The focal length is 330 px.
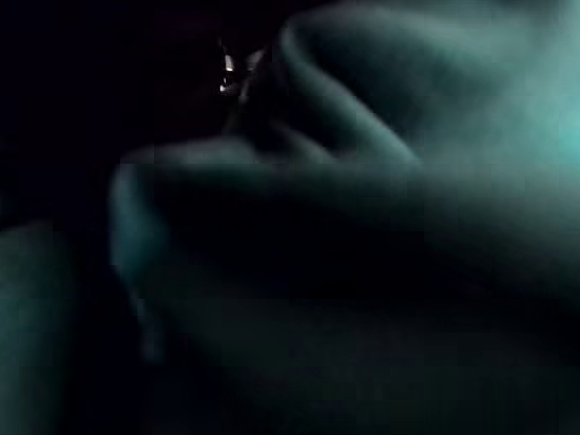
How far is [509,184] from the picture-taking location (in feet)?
0.118

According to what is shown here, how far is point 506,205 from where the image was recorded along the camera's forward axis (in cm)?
3.6

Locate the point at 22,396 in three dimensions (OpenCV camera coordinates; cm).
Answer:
(-3.4, 2.3, 4.0)

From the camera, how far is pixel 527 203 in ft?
0.115

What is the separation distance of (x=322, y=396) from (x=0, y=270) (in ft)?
0.152

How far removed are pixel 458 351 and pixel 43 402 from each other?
0.051m

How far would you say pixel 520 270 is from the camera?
0.114 feet

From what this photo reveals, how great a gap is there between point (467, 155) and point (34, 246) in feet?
0.202

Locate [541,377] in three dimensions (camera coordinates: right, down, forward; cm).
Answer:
(2.4, 1.5, 3.2)

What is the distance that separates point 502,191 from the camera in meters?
0.036

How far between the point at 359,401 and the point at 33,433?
40 mm

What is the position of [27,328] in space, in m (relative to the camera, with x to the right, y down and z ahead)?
(-0.035, 0.015, 0.043)

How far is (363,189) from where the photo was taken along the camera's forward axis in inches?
1.56

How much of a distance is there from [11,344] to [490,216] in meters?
0.059

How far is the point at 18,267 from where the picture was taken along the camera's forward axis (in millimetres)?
46

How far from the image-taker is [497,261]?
35 mm

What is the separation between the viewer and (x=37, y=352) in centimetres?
4.3

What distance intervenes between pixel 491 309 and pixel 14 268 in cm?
6.1
